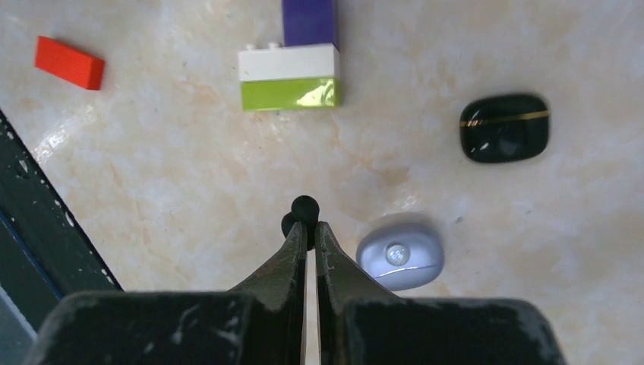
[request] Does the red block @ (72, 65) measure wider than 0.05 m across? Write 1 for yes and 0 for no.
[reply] 0
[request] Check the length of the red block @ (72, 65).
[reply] 0.053 m
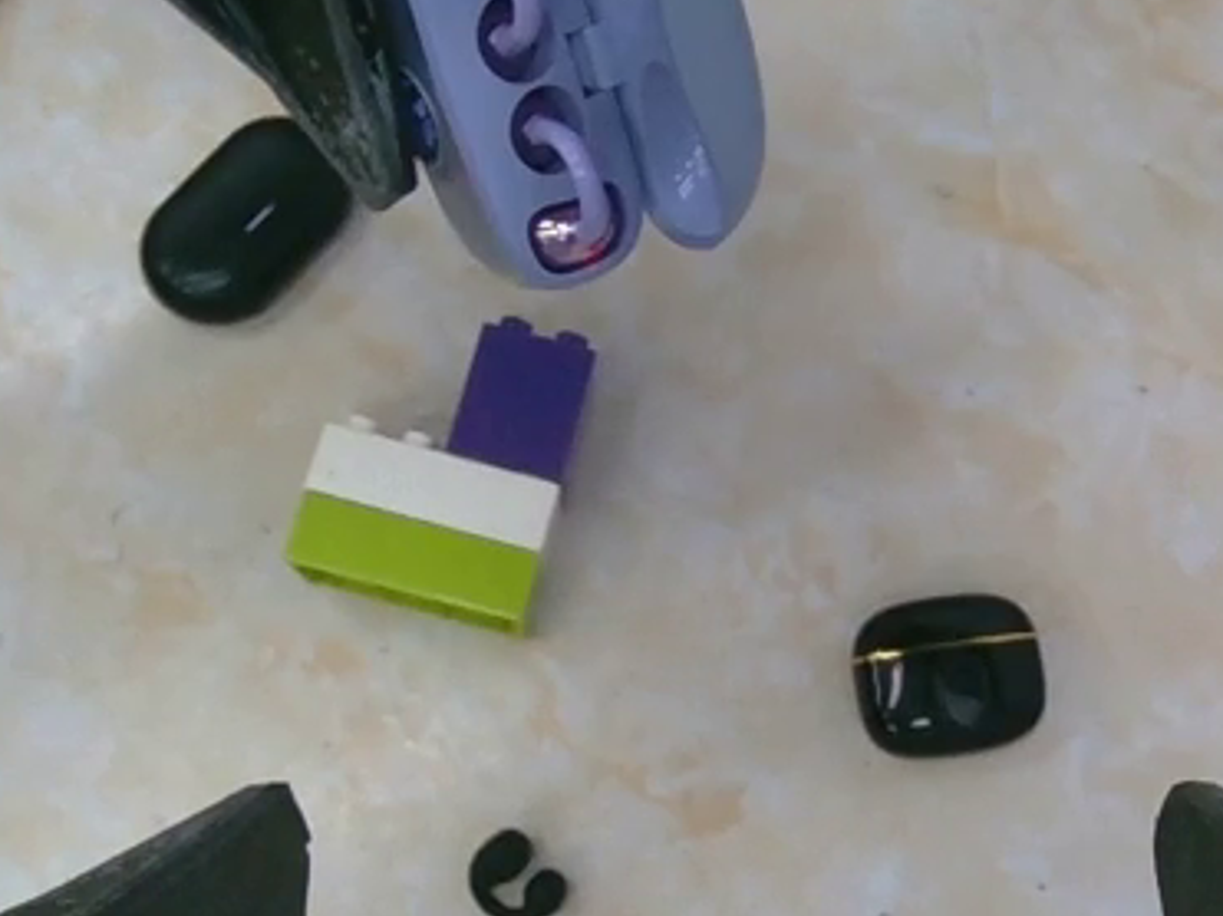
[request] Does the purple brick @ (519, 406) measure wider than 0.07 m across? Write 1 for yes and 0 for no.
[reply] 0
